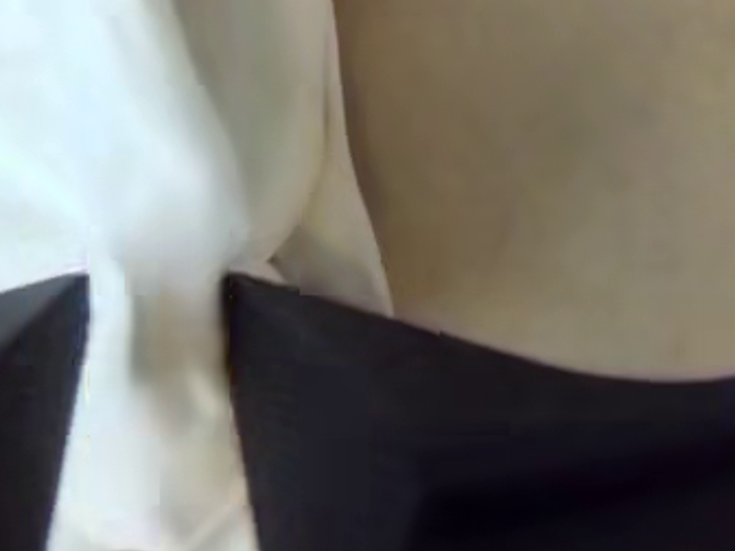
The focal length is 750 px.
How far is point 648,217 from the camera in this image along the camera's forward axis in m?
0.205

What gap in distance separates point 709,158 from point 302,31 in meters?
0.123

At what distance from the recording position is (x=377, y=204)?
21.4cm

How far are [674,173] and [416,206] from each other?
76 mm

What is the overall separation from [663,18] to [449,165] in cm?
7.9

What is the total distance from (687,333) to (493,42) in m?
0.102

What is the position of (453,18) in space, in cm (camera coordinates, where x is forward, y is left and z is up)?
(21.0, -2.7, 7.3)

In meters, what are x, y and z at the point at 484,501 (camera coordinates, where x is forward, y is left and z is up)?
(0.046, -0.008, -0.014)

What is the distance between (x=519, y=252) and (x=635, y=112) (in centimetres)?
5.2

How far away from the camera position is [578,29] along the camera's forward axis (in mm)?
206

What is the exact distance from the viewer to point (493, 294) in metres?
0.211

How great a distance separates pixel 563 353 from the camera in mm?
208

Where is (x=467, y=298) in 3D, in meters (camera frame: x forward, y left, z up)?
(0.212, -0.028, -0.007)

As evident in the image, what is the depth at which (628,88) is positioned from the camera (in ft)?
0.671

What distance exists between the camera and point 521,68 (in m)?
0.208

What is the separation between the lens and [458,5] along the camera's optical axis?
0.688 ft

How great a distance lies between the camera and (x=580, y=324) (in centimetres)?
20.8

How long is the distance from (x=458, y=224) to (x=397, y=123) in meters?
0.034
